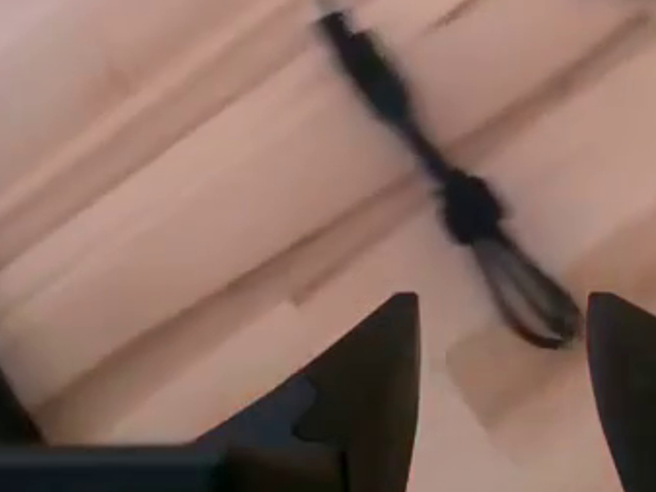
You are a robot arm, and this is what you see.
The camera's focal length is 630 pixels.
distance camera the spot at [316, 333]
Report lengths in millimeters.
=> That's 226 millimeters.
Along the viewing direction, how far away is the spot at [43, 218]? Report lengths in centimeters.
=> 25.5 centimeters or so.
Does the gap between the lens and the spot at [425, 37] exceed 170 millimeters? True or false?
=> true
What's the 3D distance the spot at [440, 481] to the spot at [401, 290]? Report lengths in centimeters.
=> Approximately 6.6 centimeters.
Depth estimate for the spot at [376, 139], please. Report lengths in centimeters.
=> It's about 21.8 centimeters away.
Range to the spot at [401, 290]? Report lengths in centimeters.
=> It's 21.7 centimeters away.
